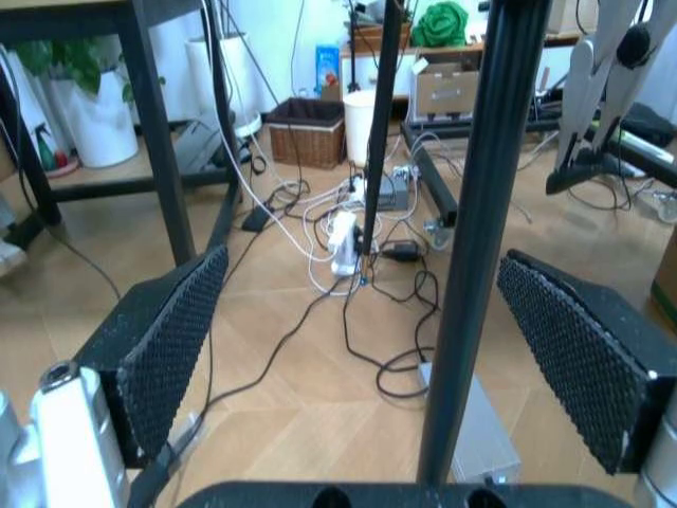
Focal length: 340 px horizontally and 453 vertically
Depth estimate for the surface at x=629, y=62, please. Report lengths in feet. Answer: 3.9 ft
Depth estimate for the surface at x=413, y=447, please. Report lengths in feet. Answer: 2.7 ft
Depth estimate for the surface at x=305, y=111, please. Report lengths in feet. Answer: 7.1 ft
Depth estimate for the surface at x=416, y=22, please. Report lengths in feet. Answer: 7.6 ft
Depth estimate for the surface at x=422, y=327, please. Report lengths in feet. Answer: 3.5 ft
